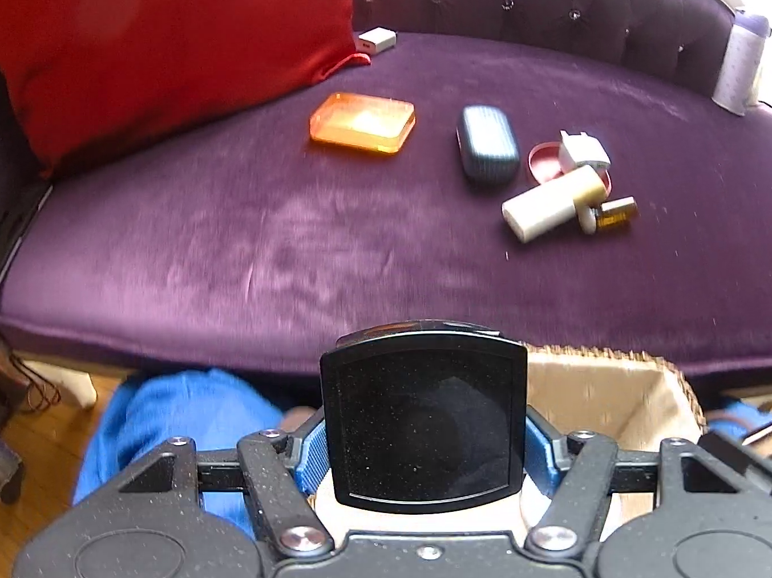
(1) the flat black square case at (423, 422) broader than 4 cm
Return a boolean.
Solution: true
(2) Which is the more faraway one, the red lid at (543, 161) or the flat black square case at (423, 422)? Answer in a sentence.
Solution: The red lid is more distant.
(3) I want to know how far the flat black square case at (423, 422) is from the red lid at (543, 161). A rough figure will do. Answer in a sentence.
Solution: It comes to 30 cm.
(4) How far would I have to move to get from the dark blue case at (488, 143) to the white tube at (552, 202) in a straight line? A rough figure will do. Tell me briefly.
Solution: 7 cm or so.
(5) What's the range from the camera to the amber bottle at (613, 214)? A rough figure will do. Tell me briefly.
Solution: Close to 31 cm.
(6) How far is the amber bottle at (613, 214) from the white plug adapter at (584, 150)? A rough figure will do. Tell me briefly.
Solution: Best guess: 6 cm.
